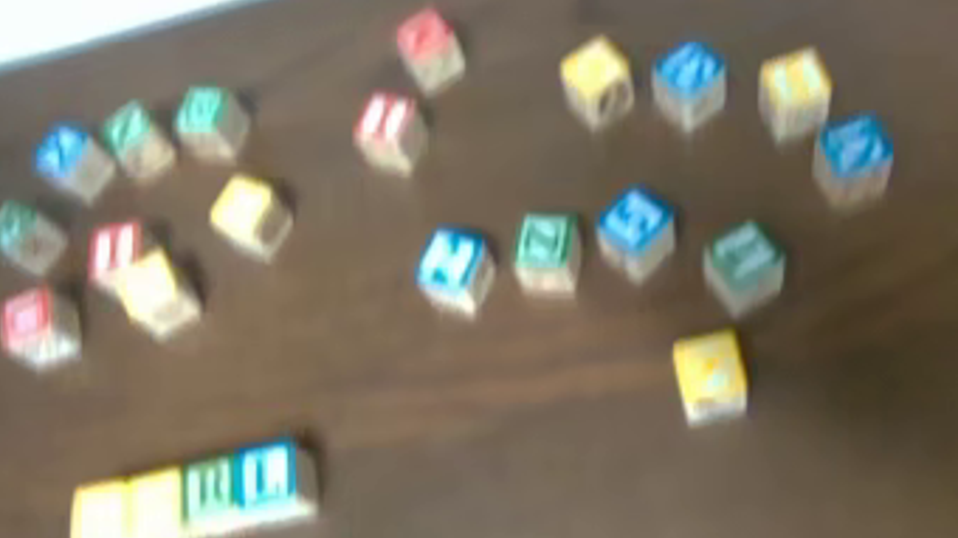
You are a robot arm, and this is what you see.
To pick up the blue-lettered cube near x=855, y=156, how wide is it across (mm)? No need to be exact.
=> approx. 38 mm
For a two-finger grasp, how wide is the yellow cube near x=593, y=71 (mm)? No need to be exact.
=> approx. 40 mm
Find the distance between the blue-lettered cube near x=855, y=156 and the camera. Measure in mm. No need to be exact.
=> approx. 469 mm
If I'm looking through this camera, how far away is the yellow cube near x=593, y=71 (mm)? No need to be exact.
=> approx. 518 mm
